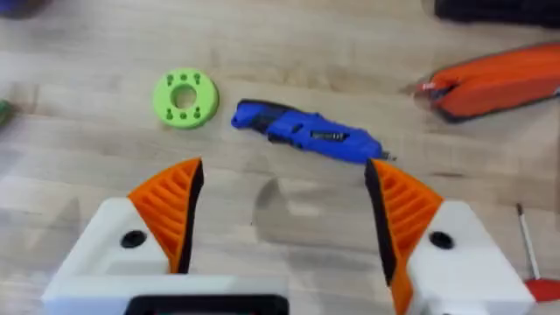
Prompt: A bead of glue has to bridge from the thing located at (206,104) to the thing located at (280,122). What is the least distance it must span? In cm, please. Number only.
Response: 3.1

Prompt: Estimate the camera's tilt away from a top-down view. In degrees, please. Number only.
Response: 8

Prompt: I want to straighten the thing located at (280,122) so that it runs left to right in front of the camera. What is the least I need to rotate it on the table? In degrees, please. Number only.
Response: 15

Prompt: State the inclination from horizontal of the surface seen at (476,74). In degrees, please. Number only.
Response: 27

